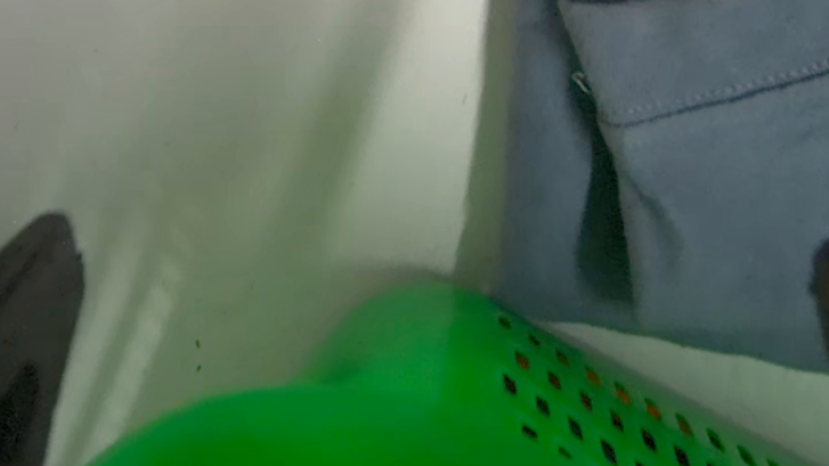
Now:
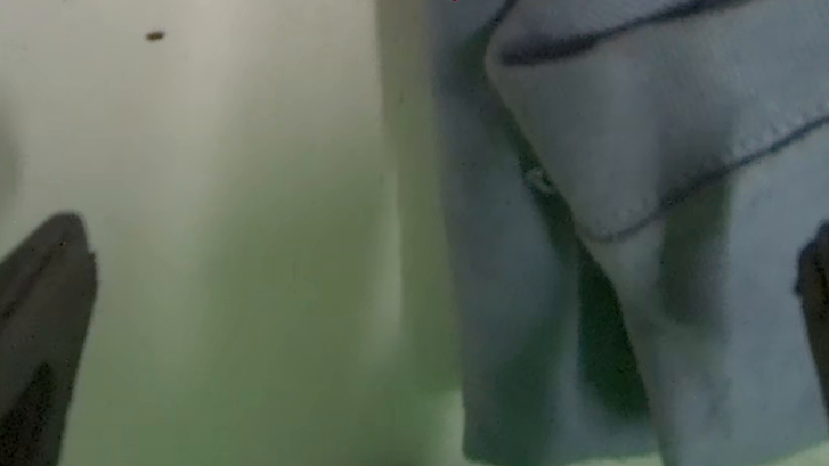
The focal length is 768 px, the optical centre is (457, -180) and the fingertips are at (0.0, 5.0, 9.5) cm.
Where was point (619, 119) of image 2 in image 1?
[635, 52]
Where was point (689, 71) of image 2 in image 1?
[683, 31]
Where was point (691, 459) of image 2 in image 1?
[649, 298]
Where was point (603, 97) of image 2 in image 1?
[628, 35]
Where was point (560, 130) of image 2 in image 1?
[598, 49]
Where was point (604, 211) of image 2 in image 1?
[618, 107]
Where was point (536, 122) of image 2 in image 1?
[583, 41]
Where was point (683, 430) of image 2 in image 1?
[647, 274]
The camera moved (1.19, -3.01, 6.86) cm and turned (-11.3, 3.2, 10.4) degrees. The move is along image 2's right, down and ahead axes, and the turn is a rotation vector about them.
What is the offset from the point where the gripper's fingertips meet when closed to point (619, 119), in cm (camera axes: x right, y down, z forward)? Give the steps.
Match in image 1: (635, 52)
Lens distortion: small
With the camera's turn undone = (635, 52) rotated by (11.3, -3.2, -10.4) degrees = (609, -137)
Shift in y = -137 - 119 = -256 px
Pixels from centre = -137 - (-180) = 43 px
Depth = (focal length * move down - pixels from centre * move ahead) / shift = (768 * (-3.01) - 43 * 6.86) / (-256) = (-2311.68 - 294.98) / (-256) = -2606.66 / (-256) = 10.2 cm
Right of the camera ~ 2.2 cm
Down from the camera ~ 3.7 cm
From the fingertips = (right, down, depth) - fingertips = (2.2, 3.7, 10.2) - (0.0, 5.0, 9.5) = (2.2, -1.3, 0.7) cm
Between the fingers? maybe
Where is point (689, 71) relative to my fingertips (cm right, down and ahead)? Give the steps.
Match in image 1: (683, 31)
Lens distortion: small
With the camera's turn undone = (683, 31) rotated by (11.3, -3.2, -10.4) degrees = (651, -165)
Shift in y = -165 - 71 = -236 px
Pixels from centre = -165 - (-180) = 15 px
Depth = (focal length * move down - pixels from centre * move ahead) / shift = (768 * (-3.01) - 15 * 6.86) / (-236) = (-2311.68 - 102.9) / (-236) = -2414.58 / (-236) = 10.2 cm
Right of the camera ~ 3.1 cm
Down from the camera ~ 3.1 cm
From the fingertips = (right, down, depth) - fingertips = (3.1, 3.1, 10.2) - (0.0, 5.0, 9.5) = (3.1, -1.9, 0.7) cm
Between the fingers? maybe
